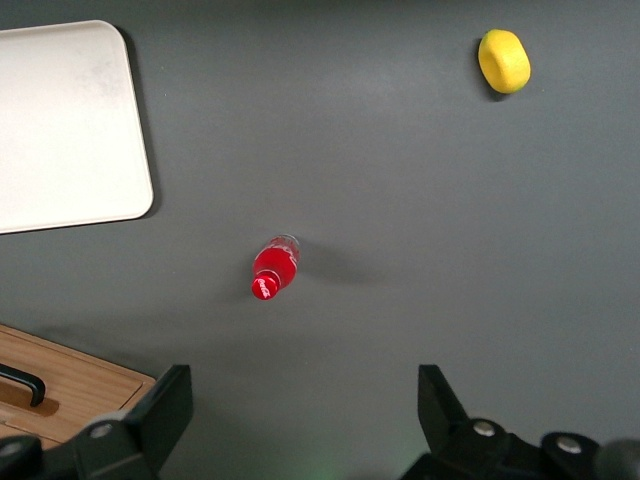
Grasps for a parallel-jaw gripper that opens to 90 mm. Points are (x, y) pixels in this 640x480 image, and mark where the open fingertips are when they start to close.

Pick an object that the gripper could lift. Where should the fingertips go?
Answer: [[249, 264], [293, 284]]

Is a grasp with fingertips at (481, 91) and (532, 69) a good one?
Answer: Yes

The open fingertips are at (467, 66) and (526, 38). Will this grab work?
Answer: Yes

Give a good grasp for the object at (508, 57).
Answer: [[489, 93], [516, 33]]

